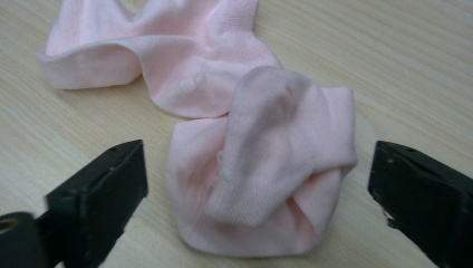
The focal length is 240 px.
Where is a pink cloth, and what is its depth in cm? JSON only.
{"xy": [260, 163], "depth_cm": 10.5}
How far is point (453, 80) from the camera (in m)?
0.154
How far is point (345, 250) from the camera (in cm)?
12.3
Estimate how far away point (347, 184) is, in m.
0.133
